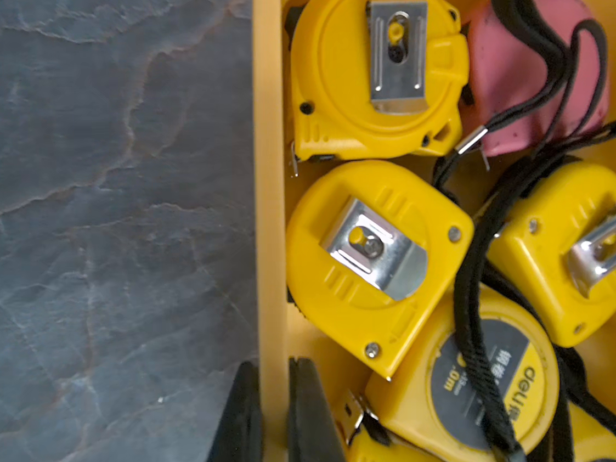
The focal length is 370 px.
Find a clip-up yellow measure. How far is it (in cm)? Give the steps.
Pixel: (378, 238)
Endpoints: (320, 328), (418, 176)
Apparent size = sqrt((418 - 320)^2 + (328 - 176)^2) = 181 px
Real size: about 5.7 cm
Distance = focal length * real size / apparent size = 370 * 5.7 / 181 = 11.7 cm
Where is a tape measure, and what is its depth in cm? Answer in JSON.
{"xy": [569, 245], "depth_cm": 12.8}
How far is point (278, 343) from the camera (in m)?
0.08
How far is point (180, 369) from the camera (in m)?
0.14
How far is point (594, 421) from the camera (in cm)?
13.7
